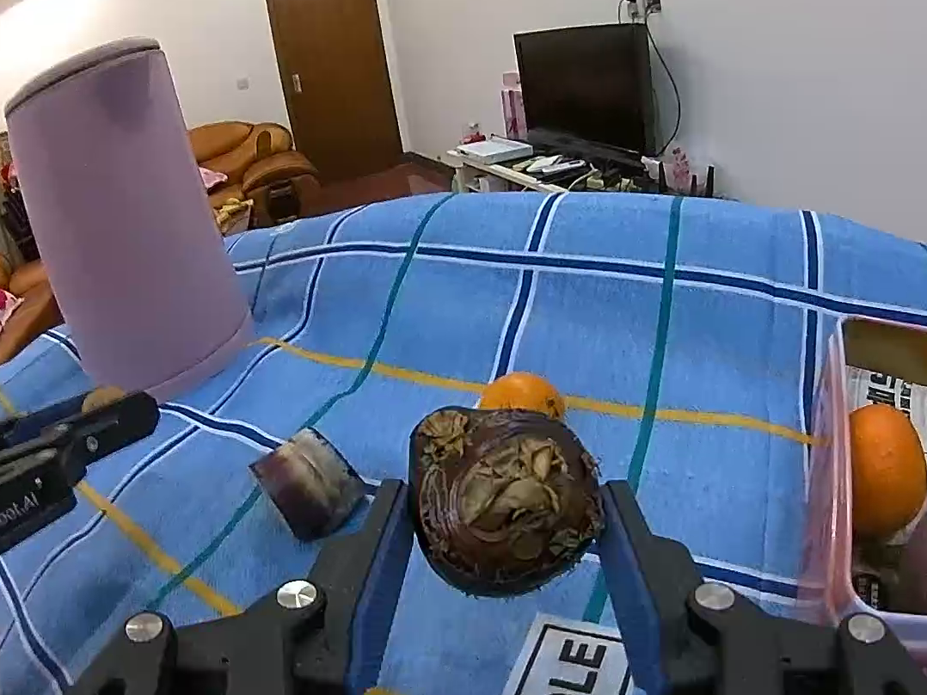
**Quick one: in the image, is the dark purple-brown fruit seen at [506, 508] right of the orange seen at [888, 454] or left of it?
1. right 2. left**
2

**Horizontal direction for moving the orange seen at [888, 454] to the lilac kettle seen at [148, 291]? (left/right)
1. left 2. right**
1

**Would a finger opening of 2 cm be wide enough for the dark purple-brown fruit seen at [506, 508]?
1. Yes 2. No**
2

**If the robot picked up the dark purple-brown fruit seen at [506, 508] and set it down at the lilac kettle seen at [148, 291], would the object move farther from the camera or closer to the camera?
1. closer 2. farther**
2

